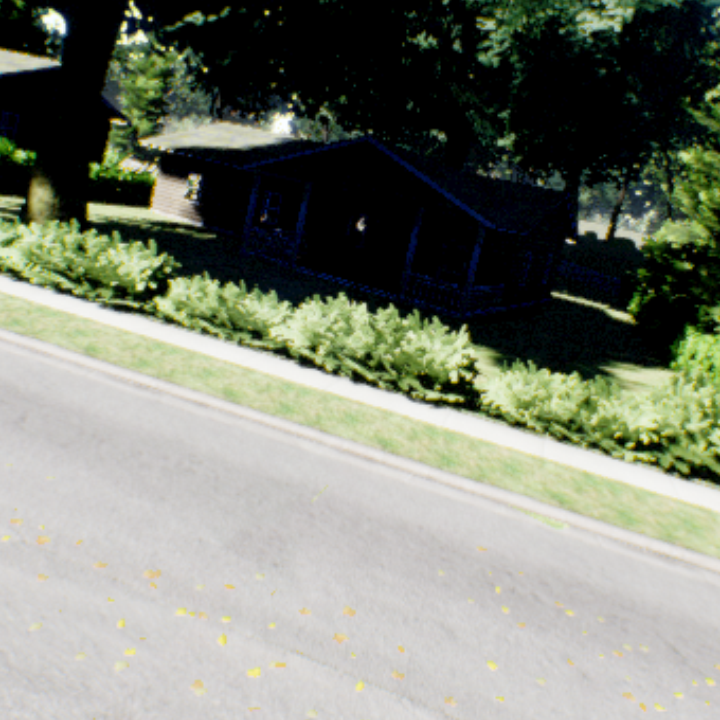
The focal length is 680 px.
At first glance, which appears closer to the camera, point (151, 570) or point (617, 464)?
point (151, 570)

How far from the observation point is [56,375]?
1086 cm

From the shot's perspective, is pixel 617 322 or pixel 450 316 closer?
pixel 450 316

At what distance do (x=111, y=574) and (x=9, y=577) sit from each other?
0.79 metres

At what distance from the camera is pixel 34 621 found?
5.78 meters

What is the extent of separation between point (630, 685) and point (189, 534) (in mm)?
4408

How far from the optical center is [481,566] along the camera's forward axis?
7969 mm

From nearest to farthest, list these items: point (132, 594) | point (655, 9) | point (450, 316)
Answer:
point (132, 594)
point (450, 316)
point (655, 9)

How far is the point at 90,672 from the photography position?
17.8 ft

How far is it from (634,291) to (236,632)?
38.6 metres

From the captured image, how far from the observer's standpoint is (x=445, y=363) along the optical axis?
1294 centimetres

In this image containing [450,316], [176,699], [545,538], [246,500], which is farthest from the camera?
[450,316]

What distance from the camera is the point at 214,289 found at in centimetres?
1482

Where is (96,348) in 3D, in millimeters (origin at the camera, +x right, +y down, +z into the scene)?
(-4505, -311, 12167)

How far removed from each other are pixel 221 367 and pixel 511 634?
742 cm

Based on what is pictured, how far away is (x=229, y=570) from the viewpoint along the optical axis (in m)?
6.92

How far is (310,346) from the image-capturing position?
14057mm

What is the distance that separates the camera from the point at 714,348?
1884 cm

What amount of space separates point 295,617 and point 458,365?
7525mm

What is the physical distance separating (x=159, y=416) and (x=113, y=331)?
391 cm

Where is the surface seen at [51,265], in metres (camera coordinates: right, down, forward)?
(-6.74, -2.20, 15.32)

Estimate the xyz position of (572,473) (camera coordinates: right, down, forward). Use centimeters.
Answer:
(348, 175, 1115)

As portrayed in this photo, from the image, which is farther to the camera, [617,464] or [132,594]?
[617,464]
